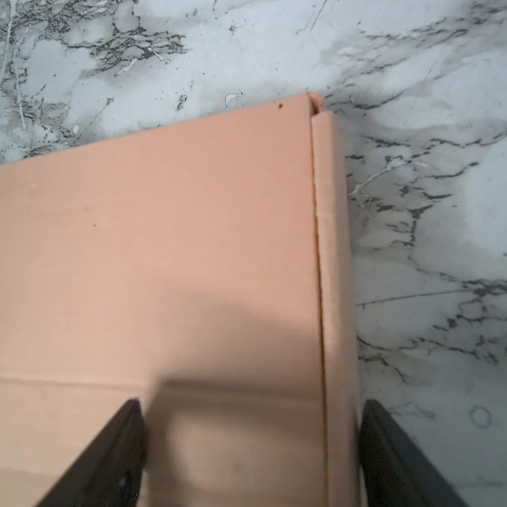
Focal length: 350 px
Question: does the gripper's pointing line pass within 19 millimeters of the cardboard near (151, 266)
Answer in JSON.
Answer: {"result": false}

Question: If we only count the gripper's forward direction, how far is the cardboard near (151, 266) from the fingertips (mm)? A rough figure will do. Answer in JSON.
Answer: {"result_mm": 31}

